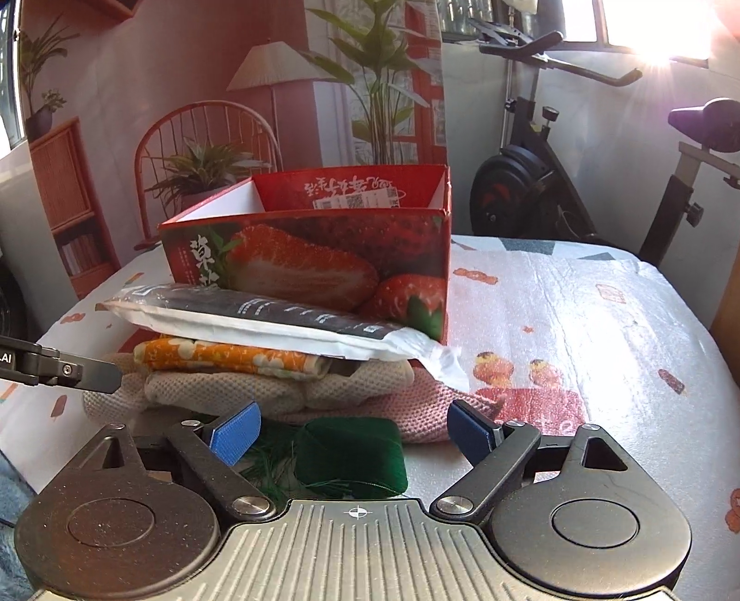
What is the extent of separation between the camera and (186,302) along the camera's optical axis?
0.241m

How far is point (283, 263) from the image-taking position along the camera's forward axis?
0.321 meters

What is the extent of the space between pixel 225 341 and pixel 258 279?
0.396 feet

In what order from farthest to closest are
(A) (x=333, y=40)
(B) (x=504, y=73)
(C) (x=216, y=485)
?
(B) (x=504, y=73), (A) (x=333, y=40), (C) (x=216, y=485)

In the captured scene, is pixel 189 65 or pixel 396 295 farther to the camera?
pixel 189 65

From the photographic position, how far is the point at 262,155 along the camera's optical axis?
0.845 meters

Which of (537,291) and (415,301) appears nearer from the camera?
(415,301)

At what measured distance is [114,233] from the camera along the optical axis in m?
0.817

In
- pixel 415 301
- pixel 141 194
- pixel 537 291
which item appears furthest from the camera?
pixel 141 194

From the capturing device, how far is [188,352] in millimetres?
238

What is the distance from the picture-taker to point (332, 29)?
680mm

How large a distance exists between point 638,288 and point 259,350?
492 mm

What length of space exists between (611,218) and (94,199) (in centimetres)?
165.1

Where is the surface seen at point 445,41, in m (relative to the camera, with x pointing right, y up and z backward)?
(0.380, 1.156, -1.028)

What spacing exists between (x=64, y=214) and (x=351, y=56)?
3.094ft

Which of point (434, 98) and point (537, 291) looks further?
point (434, 98)

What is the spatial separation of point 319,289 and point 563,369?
24.4 centimetres

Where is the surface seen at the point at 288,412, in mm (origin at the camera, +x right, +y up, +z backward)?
(-47, -66, -247)

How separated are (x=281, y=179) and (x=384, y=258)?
30.7 cm

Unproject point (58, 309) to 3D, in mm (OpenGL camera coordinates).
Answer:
(-1251, 59, -1068)

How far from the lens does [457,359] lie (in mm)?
305

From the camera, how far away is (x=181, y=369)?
0.798ft

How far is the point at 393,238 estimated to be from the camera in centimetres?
27.9
